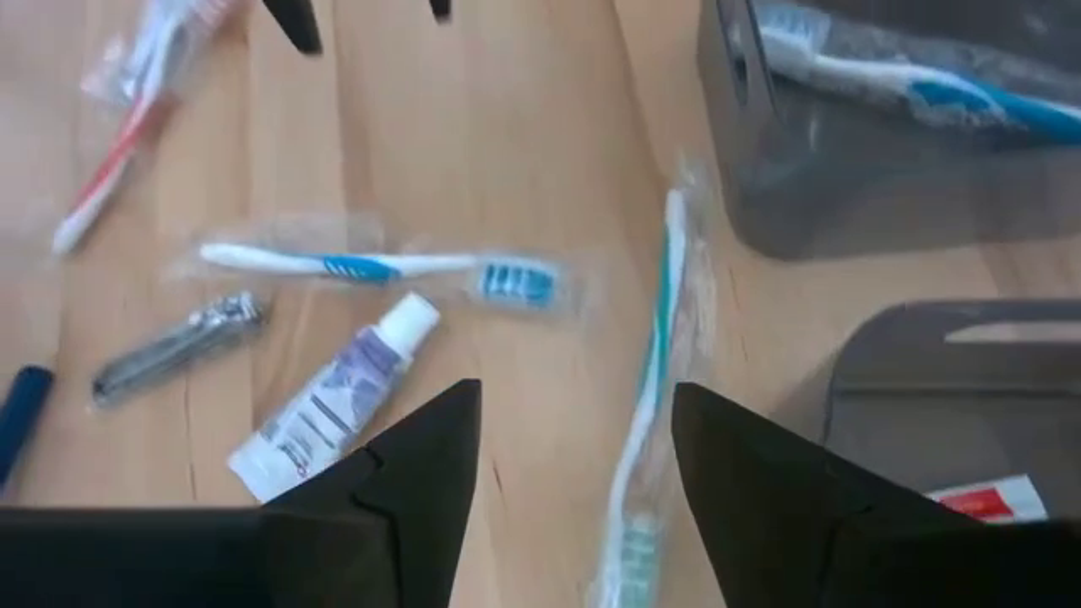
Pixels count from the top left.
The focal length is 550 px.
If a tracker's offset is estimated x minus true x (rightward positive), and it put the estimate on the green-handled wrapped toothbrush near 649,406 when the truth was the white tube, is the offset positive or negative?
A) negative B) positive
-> B
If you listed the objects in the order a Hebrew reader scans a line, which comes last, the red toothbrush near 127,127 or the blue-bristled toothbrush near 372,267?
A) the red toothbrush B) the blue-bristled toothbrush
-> A
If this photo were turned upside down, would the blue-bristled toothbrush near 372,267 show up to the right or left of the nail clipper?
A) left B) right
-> A
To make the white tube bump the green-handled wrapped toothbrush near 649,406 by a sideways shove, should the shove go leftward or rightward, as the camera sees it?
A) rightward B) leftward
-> A
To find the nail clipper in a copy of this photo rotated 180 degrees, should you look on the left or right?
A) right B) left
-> A
